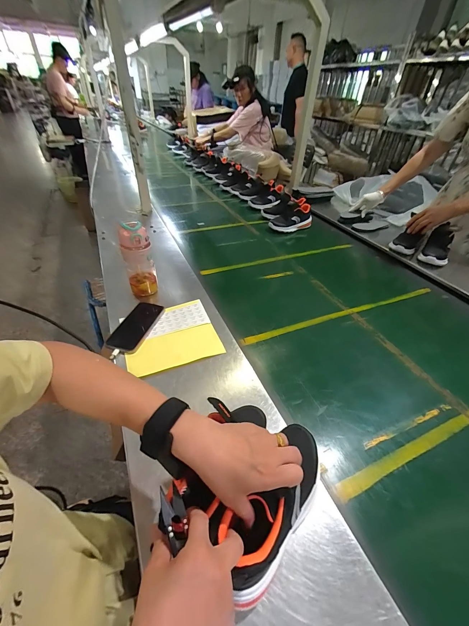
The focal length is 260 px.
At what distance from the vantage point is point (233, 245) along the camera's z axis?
3.436ft

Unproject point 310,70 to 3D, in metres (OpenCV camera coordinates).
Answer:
(0.339, -1.080, 1.163)

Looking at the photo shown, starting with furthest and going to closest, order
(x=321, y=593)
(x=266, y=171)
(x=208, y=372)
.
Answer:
1. (x=266, y=171)
2. (x=208, y=372)
3. (x=321, y=593)

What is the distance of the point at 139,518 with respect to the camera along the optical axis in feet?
1.197

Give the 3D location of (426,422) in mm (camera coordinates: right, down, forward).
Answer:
(374, 213, 508)

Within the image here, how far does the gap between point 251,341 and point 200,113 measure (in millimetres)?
2397

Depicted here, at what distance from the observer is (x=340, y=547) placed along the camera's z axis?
342mm

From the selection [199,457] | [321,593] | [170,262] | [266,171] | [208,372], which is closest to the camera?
[199,457]

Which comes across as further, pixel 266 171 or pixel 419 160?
pixel 266 171

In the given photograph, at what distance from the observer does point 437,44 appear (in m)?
1.705

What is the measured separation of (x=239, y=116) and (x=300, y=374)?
202.7 cm

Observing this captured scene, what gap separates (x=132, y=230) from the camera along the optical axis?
0.627m

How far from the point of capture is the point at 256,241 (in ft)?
3.396

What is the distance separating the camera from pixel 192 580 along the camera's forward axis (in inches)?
8.43

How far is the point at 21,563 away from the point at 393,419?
1.863ft

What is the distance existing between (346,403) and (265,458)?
31.5 cm

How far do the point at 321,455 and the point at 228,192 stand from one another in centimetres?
143.9

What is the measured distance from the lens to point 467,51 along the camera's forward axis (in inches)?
63.07

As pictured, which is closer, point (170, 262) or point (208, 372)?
point (208, 372)

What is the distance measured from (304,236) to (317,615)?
117.7 cm

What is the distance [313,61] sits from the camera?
111.2 centimetres

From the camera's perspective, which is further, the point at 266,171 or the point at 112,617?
the point at 266,171

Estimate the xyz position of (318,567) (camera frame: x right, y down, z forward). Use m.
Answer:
(0.106, 0.320, 0.328)
